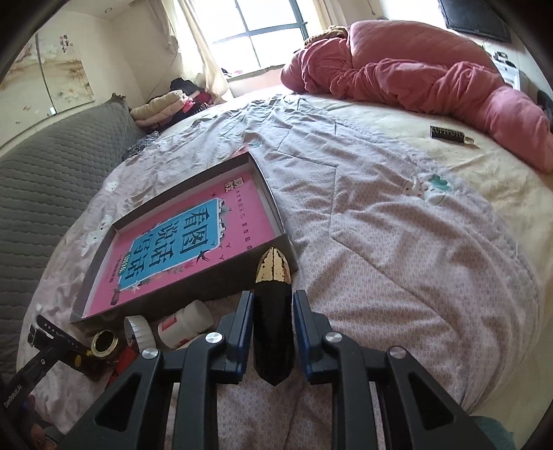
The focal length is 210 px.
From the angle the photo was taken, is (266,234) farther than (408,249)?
Yes

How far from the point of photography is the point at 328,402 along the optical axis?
93 mm

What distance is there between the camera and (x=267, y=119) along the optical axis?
0.568m

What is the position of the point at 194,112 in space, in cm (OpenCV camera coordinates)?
(-71.5, -116.4, 155.3)

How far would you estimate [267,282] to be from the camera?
0.406ft

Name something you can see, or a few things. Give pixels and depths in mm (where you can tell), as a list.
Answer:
- white bottle [185, 324]: 149 mm
- pink quilt [415, 76]

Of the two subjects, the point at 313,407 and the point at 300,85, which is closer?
the point at 313,407

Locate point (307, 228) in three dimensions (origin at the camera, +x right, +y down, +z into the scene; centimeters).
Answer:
(3.1, -1.3, 20.1)

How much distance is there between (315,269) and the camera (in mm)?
161

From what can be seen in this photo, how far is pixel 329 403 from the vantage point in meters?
0.091

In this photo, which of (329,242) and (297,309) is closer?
(297,309)

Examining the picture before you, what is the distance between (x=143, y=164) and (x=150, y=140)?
828 mm

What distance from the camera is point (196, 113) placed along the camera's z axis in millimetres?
1576

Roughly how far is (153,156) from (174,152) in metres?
0.160

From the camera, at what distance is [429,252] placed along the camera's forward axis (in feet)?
0.471

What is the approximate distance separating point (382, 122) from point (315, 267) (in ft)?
1.391

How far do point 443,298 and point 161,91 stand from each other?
3059 millimetres

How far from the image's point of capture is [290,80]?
82.0cm
